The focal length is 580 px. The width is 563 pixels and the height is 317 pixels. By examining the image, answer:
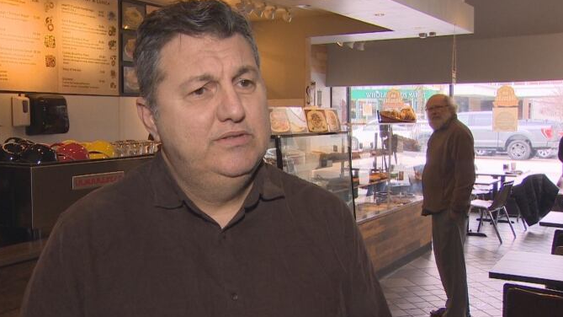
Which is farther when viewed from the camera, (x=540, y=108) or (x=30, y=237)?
(x=540, y=108)

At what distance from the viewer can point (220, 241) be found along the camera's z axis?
4.03ft

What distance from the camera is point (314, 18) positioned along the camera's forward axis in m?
7.86

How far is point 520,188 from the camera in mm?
8333

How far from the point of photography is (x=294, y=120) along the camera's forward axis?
448 centimetres

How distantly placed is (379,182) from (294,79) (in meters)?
2.51

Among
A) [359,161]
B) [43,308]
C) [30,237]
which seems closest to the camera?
[43,308]

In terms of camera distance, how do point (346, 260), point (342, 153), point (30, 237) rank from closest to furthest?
point (346, 260), point (30, 237), point (342, 153)

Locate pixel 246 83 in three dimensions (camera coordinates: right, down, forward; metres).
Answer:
(-0.08, -0.16, 1.24)

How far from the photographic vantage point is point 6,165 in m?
2.32

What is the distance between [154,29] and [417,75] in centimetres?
883

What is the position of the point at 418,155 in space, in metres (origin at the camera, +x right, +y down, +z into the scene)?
(1.63, -0.04, 6.91)

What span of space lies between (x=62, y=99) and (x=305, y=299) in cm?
511

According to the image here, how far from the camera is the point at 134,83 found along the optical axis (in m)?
6.62

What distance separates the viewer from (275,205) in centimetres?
132

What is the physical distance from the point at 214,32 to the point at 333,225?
519 millimetres

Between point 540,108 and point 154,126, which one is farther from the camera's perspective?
point 540,108

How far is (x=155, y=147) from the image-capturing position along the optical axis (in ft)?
10.5

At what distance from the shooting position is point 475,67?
30.0ft

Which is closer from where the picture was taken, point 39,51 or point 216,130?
point 216,130

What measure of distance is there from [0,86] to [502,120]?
7885 mm

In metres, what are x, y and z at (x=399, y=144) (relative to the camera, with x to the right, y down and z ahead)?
(1.32, -0.16, 6.49)

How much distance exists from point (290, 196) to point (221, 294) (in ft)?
0.98
